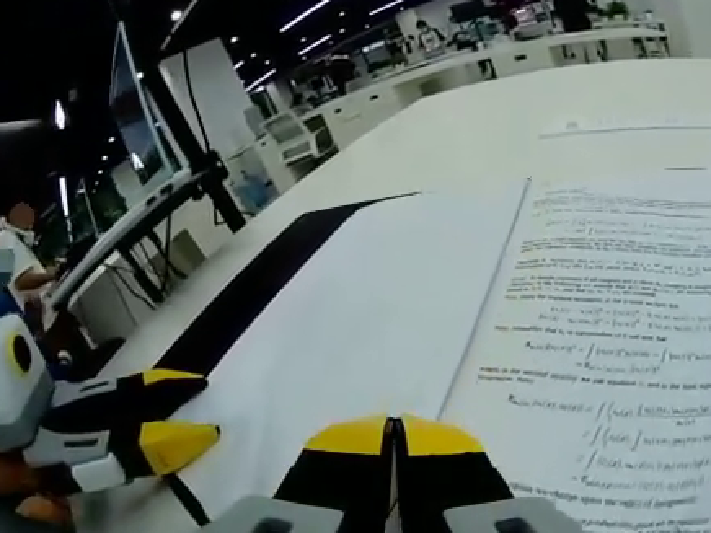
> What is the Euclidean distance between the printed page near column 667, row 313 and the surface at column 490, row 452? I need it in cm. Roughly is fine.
Approximately 9 centimetres
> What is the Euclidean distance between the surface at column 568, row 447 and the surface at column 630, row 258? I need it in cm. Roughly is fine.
Approximately 10 centimetres
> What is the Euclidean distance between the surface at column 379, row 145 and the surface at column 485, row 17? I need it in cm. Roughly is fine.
Approximately 534 centimetres
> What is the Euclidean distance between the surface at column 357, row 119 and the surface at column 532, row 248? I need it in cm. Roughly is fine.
Approximately 265 centimetres
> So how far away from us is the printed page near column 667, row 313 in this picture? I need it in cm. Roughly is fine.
Approximately 9 centimetres
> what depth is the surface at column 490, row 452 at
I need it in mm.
Approximately 97 millimetres
